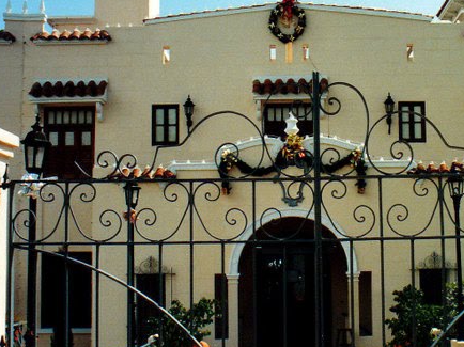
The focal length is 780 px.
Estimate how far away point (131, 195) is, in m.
5.871
